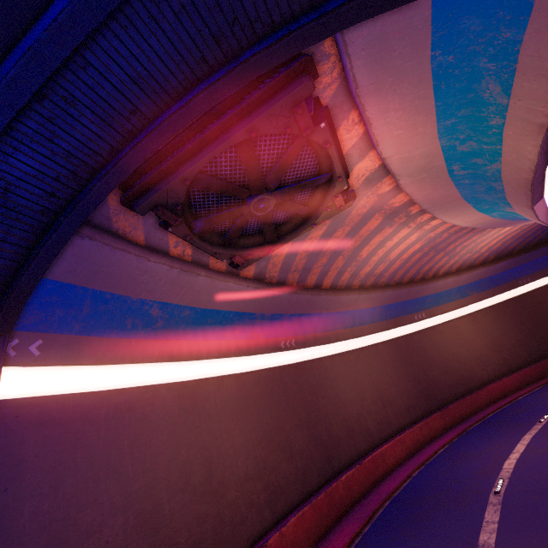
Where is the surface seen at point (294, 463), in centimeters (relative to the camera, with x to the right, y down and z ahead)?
(105, 950, 1372)

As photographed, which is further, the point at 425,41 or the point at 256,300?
the point at 256,300

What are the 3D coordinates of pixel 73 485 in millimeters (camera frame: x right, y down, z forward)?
(-5333, 5629, 7277)

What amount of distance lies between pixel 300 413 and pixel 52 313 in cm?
1314

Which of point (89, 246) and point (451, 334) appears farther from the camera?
point (451, 334)

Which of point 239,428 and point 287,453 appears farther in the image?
point 287,453

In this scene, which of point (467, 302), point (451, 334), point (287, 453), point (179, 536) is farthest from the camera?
point (467, 302)

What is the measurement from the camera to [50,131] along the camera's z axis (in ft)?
18.5

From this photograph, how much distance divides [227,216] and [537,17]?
25.5 ft

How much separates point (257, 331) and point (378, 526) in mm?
9929

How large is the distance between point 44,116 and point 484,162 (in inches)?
463

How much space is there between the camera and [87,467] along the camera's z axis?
7.74 meters

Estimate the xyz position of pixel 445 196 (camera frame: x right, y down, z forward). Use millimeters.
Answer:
(7338, -3312, 11711)

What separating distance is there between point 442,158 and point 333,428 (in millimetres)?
15414

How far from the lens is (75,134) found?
5867 millimetres

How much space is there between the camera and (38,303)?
7742mm

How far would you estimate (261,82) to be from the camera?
6.49 metres

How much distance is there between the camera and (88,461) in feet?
25.7

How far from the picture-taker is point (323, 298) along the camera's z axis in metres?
18.8

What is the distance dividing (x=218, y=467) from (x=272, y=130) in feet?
40.0

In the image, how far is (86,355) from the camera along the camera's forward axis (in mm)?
8797

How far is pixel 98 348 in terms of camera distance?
9148 millimetres

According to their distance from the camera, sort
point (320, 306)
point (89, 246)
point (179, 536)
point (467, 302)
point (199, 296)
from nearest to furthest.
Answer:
point (89, 246) → point (179, 536) → point (199, 296) → point (320, 306) → point (467, 302)
